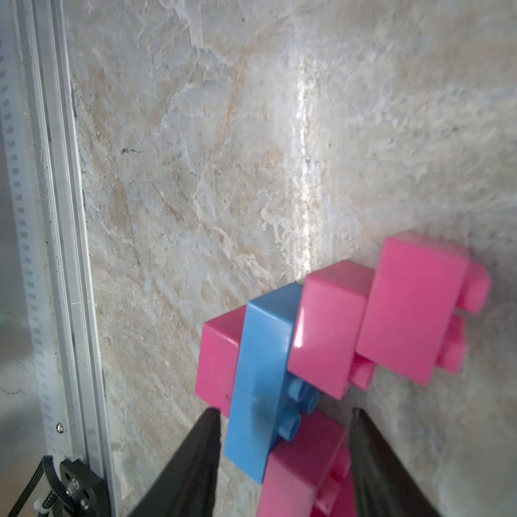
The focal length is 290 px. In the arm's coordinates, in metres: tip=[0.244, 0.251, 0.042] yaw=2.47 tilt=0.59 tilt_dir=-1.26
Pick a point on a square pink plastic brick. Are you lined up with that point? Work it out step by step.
Square pink plastic brick: at (320, 472)
Where the gripper would land: (298, 417)
Error right in the image ≈ 0.009 m
Error up in the image ≈ -0.016 m
Image right, in the arm's axes = (cos(yaw), sin(yaw)) = (cos(2.47), sin(2.47)) = (-0.783, 0.622)
Image up, in the arm's axes = (-sin(yaw), cos(yaw)) = (-0.622, -0.783)
Move = error right × image right + error up × image up = 0.009 × (-0.783, 0.622) + (-0.016) × (-0.622, -0.783) = (0.003, 0.018) m
Target = tip + move = (0.244, 0.251) + (0.003, 0.018) = (0.247, 0.269) m
Distance to move = √(0.003² + 0.018²) = 0.018 m
Lined up (within 0.02 m)? 0.018 < 0.02, so yes
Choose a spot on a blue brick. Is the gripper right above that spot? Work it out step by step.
Blue brick: at (271, 395)
Where the gripper would land: (298, 417)
Error right in the image ≈ -0.006 m
Error up in the image ≈ 0.009 m
Image right, in the arm's axes = (cos(yaw), sin(yaw)) = (cos(2.47), sin(2.47)) = (-0.783, 0.622)
Image up, in the arm's axes = (-sin(yaw), cos(yaw)) = (-0.622, -0.783)
Move = error right × image right + error up × image up = -0.006 × (-0.783, 0.622) + 0.009 × (-0.622, -0.783) = (-0.001, -0.011) m
Target = tip + move = (0.244, 0.251) + (-0.001, -0.011) = (0.243, 0.240) m
Distance to move = √((-0.001)² + (-0.011)²) = 0.011 m
Lined up (within 0.02 m)? 0.011 < 0.02, so yes
